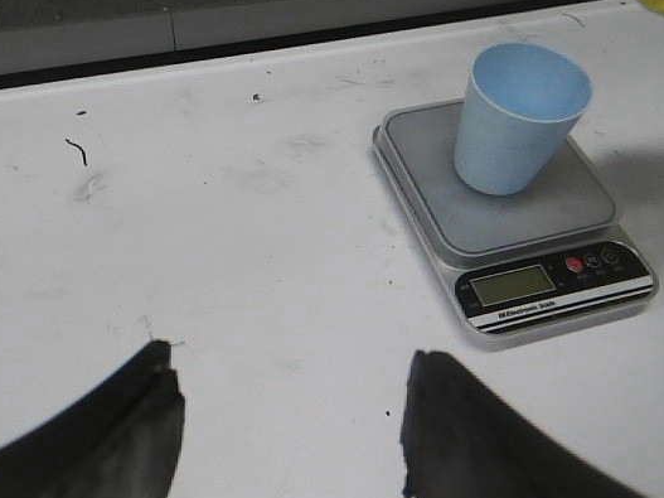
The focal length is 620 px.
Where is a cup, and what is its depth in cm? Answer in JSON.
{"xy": [527, 95], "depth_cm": 42.7}
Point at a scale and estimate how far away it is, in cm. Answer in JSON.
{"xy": [536, 262], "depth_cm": 42.6}
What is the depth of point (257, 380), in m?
0.388
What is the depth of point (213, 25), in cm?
55.2
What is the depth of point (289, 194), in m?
0.481
